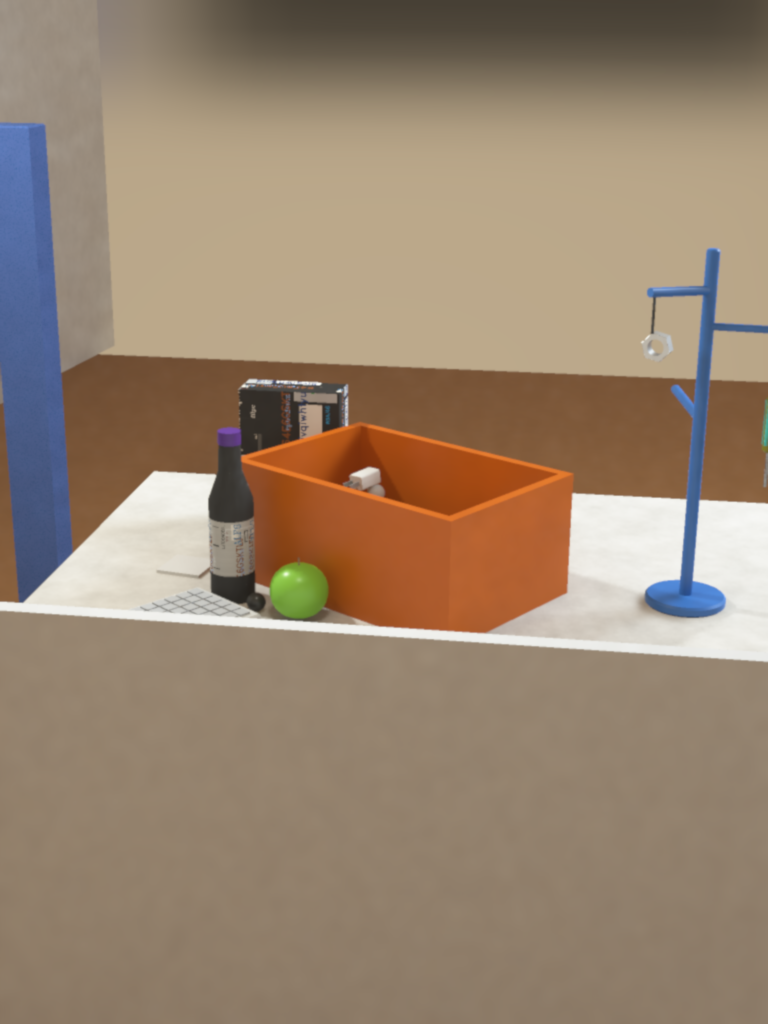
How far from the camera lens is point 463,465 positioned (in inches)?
79.75

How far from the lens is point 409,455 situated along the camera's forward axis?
2.088m

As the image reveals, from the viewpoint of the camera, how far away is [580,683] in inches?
51.66

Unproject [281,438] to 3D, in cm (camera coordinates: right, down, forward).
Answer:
(-15.3, -11.0, 216.4)

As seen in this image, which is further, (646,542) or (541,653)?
(646,542)

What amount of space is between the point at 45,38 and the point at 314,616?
4.779 m

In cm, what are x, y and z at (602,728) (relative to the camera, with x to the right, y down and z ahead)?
(19.9, 19.7, 132.3)

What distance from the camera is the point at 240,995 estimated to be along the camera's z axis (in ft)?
4.842

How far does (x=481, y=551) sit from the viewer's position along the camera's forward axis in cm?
179.8

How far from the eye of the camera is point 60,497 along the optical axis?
347.3 centimetres

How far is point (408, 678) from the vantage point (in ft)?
4.381

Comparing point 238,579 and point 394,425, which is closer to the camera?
point 238,579

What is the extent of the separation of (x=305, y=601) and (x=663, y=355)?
54.2 cm

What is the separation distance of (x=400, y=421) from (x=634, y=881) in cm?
436.4

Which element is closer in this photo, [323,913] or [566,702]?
[566,702]

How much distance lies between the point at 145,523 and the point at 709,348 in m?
0.903

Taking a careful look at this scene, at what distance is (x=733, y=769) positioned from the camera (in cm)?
131.8
